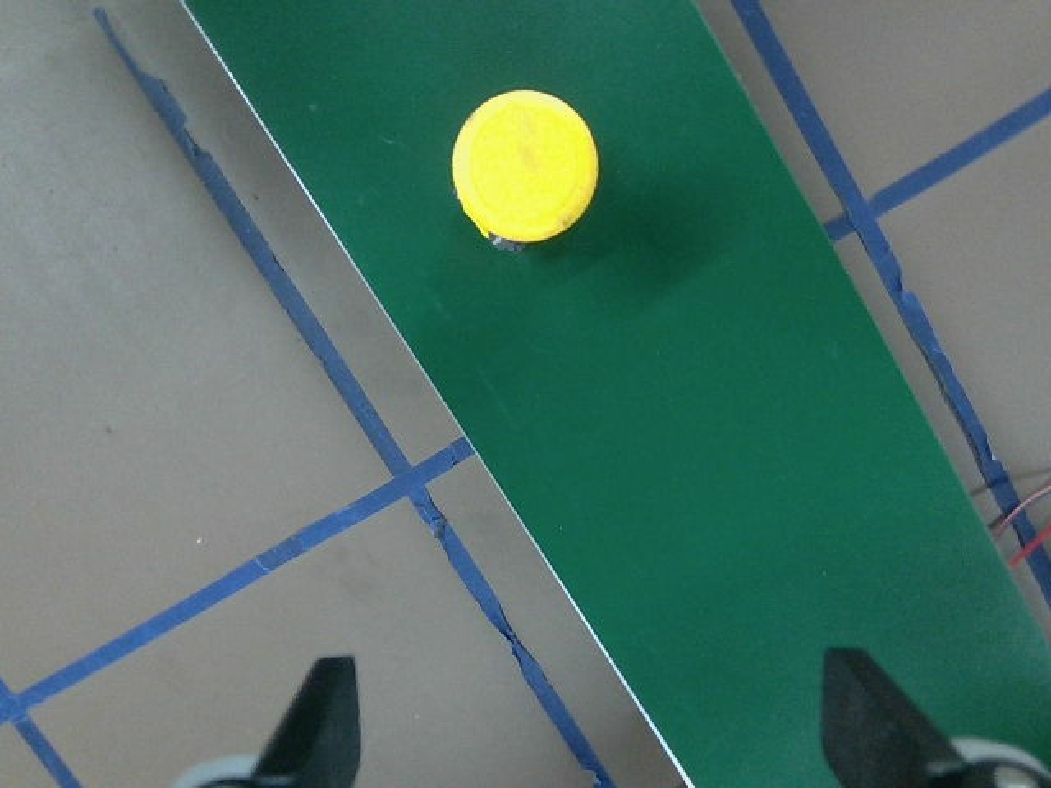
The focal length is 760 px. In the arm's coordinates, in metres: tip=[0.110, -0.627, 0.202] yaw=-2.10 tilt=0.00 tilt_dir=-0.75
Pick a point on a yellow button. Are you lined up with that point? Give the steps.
Yellow button: at (523, 151)
Going straight down, the gripper lands at: (561, 510)
Error right in the picture ≈ -0.011 m
Error up in the picture ≈ 0.118 m
Picture right, in the arm's axes = (cos(yaw), sin(yaw)) = (cos(-2.10), sin(-2.10)) = (-0.505, -0.863)
Picture up, in the arm's axes = (-sin(yaw), cos(yaw)) = (0.863, -0.505)
Move = error right × picture right + error up × picture up = -0.011 × (-0.505, -0.863) + 0.118 × (0.863, -0.505) = (0.107, -0.050) m
New position = tip + move = (0.110, -0.627) + (0.107, -0.050) = (0.217, -0.677) m
Distance to move = √(0.107² + (-0.050)²) = 0.118 m
Lined up (within 0.02 m)? 0.118 ≥ 0.02, so no
